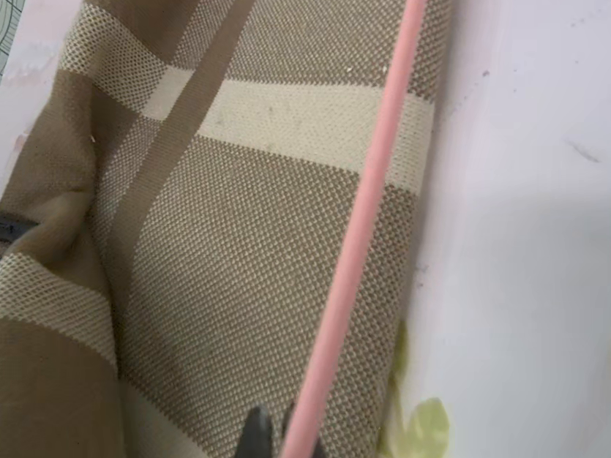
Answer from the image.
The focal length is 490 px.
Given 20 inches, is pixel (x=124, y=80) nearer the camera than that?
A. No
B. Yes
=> B
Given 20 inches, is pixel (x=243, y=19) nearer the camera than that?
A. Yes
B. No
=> A
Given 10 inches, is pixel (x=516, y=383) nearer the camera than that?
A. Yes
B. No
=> A
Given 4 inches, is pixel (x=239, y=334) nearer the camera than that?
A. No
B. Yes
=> A
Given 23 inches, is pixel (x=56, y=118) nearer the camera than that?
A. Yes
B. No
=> A
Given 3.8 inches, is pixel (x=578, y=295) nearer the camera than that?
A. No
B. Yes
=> A
